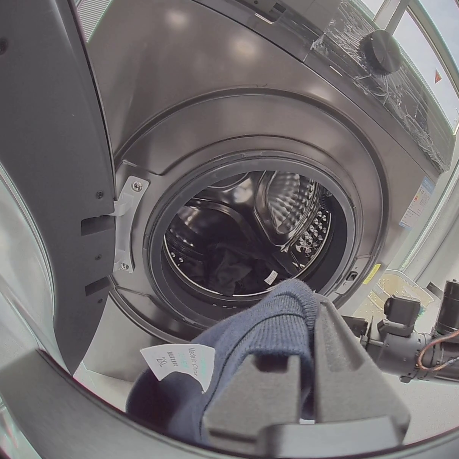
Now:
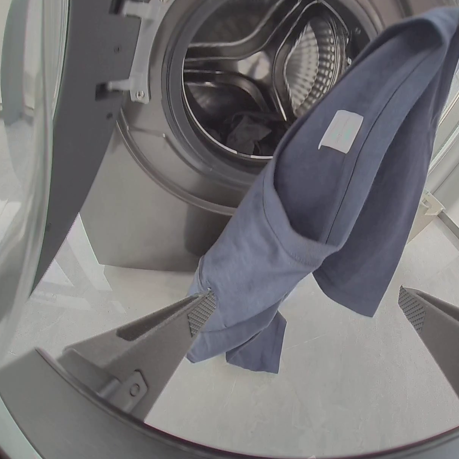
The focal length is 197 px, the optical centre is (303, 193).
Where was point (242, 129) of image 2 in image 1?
[223, 270]
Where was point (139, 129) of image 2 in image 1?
[128, 290]
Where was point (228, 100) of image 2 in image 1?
[213, 218]
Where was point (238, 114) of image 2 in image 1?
[221, 246]
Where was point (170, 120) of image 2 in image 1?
[154, 286]
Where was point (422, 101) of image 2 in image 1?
moved
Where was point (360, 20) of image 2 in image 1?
[330, 190]
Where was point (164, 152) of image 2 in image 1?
[149, 306]
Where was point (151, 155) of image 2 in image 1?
[137, 307]
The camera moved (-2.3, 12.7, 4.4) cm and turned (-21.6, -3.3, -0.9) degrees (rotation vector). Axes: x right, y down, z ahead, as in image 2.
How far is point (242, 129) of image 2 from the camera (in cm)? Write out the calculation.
Match in image 1: (223, 270)
Lens distortion: too large to triangulate
Depth ≈ 35.9 cm
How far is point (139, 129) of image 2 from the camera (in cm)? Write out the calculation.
Match in image 1: (128, 290)
Lens distortion: too large to triangulate
Depth ≈ 20.4 cm
